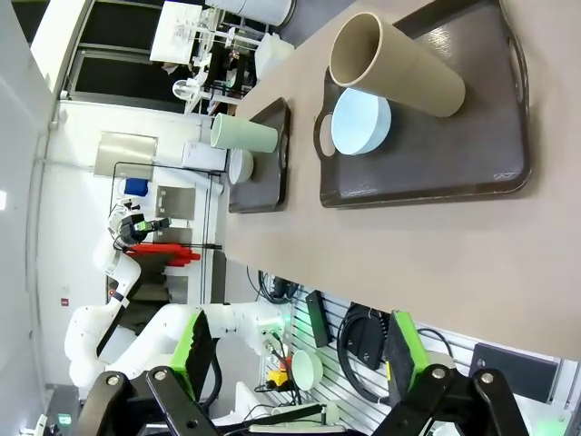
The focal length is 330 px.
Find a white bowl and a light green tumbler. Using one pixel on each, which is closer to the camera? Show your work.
White bowl: pixel (361, 113), depth: about 45.6 cm
Light green tumbler: pixel (232, 132), depth: about 76.1 cm
Compare the depths: 45.6 < 76.1
Answer: white bowl
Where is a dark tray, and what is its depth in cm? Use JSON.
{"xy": [473, 152], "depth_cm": 34.8}
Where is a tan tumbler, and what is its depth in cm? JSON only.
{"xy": [376, 59], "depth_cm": 27.2}
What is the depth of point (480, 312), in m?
0.33
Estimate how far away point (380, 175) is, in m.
0.49
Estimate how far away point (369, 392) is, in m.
0.67
